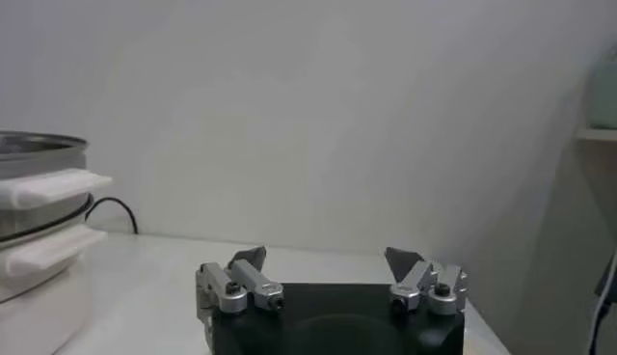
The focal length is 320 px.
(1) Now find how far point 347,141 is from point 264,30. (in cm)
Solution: 25.7 centimetres
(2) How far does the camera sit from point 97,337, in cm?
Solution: 36.9 centimetres
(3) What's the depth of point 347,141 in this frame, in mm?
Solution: 607 millimetres
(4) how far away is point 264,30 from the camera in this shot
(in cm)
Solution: 58.1 centimetres
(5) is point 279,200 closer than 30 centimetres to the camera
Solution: no
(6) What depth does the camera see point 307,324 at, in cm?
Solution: 13.3 centimetres
